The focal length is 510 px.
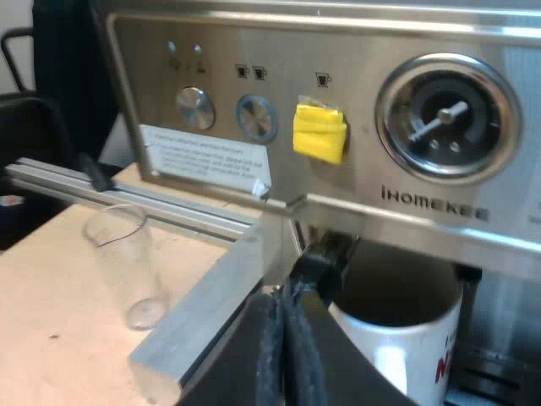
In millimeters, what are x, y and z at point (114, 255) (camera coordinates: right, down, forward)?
(-144, 39, 458)

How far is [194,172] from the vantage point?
0.241m

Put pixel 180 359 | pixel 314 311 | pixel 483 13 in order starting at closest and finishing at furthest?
pixel 314 311
pixel 483 13
pixel 180 359

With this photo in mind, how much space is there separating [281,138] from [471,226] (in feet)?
0.262

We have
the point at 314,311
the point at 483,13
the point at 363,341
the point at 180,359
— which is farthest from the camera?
the point at 180,359

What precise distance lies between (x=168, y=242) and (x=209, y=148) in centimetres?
39.6

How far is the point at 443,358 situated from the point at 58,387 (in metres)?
0.326

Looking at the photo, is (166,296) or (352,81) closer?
(352,81)

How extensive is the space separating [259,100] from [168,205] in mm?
481

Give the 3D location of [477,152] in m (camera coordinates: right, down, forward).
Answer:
(0.067, -0.020, 0.175)

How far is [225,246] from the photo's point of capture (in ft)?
1.944

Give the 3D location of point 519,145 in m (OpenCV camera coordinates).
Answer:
(0.078, -0.021, 0.168)

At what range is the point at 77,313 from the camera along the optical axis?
0.525 meters

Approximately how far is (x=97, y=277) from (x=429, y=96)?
0.479 metres

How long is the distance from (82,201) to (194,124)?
1.803 ft

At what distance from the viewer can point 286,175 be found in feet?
0.710

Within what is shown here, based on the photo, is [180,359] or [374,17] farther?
[180,359]

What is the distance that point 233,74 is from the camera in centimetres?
20.2

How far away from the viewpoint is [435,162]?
18.4 cm

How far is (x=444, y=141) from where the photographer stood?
0.585ft

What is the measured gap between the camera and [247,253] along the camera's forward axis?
50.0 centimetres

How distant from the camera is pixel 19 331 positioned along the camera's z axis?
1.684ft

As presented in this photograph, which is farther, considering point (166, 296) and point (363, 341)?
point (166, 296)
